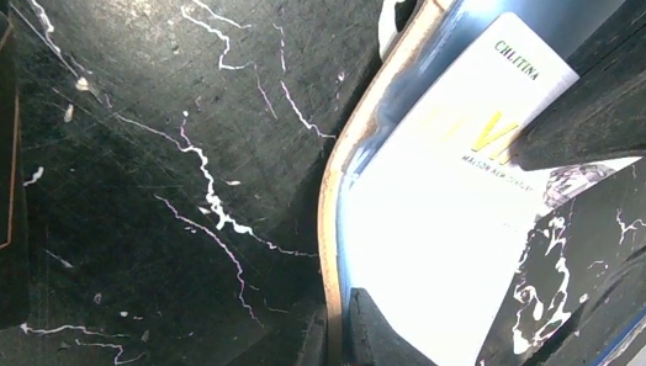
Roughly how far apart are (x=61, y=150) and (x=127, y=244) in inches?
0.94

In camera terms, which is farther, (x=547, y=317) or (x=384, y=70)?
(x=547, y=317)

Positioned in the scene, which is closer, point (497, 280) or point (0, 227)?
point (0, 227)

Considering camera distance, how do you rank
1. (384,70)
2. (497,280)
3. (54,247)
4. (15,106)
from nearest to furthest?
(15,106) < (54,247) < (384,70) < (497,280)

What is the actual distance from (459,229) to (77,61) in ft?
0.38

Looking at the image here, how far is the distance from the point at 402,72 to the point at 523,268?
12.4 cm

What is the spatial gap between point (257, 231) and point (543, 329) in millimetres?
189

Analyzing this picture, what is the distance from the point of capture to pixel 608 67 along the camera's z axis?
0.12 meters

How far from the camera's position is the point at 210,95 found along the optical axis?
10.5 centimetres

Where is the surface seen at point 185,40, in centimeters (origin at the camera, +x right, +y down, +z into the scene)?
(-2.4, -2.5, 9.8)

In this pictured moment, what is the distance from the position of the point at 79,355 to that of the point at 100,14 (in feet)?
0.23

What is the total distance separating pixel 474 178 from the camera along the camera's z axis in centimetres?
15.1

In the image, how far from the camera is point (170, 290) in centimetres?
12.0

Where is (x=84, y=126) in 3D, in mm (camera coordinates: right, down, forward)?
(-41, -10, 95)

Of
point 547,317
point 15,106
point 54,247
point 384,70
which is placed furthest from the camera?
point 547,317

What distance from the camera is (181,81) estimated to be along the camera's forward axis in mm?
101

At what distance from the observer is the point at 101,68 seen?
93 millimetres

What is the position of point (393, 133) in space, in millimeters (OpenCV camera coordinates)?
(18, -12, 133)

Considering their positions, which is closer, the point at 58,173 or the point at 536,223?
the point at 58,173

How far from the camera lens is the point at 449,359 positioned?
0.632 feet

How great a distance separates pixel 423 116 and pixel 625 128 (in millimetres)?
51

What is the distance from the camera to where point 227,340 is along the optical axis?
5.39 inches

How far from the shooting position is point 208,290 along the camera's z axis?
0.413 ft
